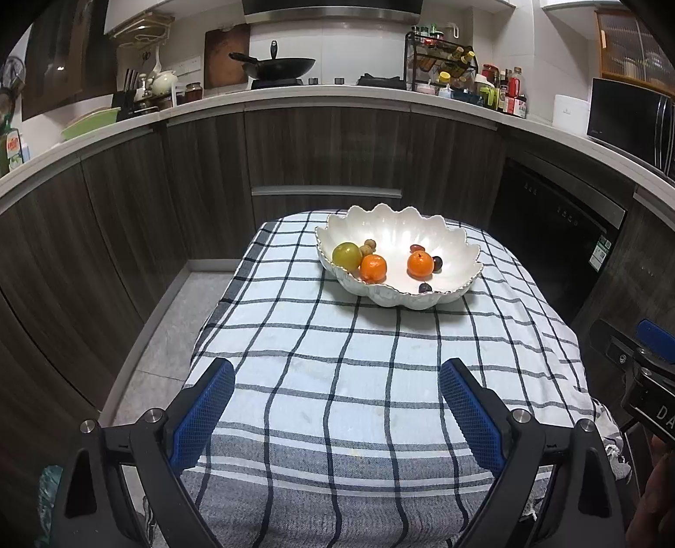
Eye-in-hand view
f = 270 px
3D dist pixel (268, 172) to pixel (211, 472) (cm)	96.0
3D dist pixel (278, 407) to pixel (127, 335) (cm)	81.9
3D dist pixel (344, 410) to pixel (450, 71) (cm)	145.5
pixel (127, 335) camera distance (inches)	28.1
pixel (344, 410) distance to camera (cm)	25.9
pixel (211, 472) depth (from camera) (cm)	18.8
